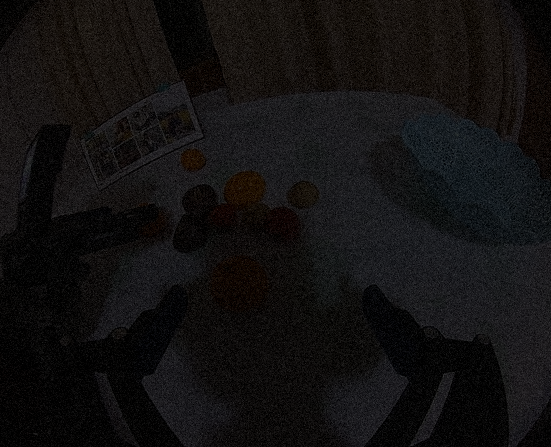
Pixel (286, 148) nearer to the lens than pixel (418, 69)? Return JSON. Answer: {"answer": true}
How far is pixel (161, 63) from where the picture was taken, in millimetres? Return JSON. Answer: {"answer_mm": 492}
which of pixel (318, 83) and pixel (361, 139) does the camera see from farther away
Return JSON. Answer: {"answer": "pixel (318, 83)"}
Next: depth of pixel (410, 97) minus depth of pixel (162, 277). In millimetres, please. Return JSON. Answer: {"answer_mm": 210}
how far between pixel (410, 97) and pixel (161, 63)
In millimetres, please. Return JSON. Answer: {"answer_mm": 745}
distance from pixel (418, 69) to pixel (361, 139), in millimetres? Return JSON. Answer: {"answer_mm": 620}
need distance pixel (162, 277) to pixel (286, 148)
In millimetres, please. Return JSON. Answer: {"answer_mm": 234}
